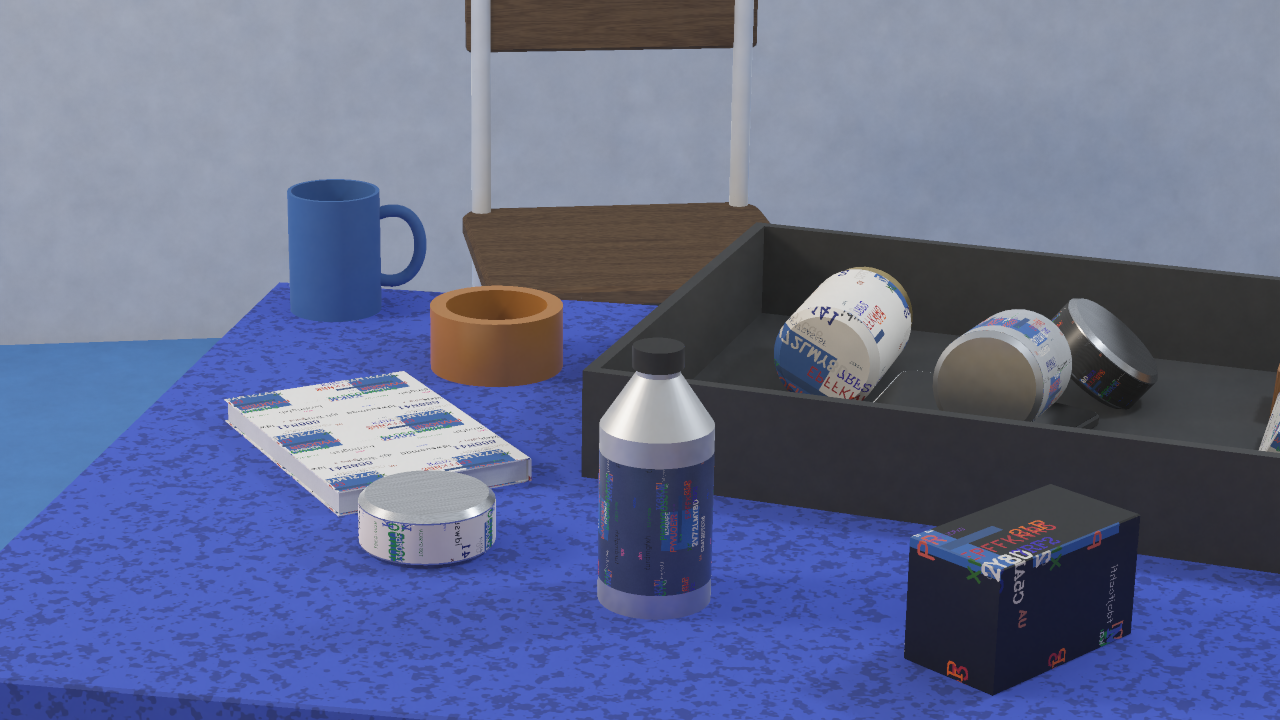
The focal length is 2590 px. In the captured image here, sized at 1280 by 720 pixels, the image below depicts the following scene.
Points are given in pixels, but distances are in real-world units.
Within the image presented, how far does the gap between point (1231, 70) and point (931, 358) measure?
9.919ft

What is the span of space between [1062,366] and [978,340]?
0.087 m

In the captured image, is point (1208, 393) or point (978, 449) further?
point (1208, 393)

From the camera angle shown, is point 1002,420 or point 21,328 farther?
point 21,328

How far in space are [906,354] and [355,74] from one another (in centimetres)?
271.6

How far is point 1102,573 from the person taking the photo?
1.468 m

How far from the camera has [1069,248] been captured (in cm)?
487.9

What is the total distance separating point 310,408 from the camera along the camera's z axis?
5.922ft

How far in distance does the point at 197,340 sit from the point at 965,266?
2.841m

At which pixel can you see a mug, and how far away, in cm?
(342, 249), 203.3 cm

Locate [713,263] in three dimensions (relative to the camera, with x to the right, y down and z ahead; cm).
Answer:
(5.5, -7.3, 195.5)

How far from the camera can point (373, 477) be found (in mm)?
1680

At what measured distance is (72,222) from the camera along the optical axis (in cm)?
456.2

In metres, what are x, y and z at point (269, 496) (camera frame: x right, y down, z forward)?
(-0.241, 0.089, 1.691)

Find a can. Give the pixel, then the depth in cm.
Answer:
[1004,368], 169.4 cm

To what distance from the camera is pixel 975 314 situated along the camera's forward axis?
2.022m

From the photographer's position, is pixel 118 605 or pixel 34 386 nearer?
pixel 118 605

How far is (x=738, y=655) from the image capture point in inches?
57.81

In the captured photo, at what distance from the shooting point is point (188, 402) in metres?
1.863
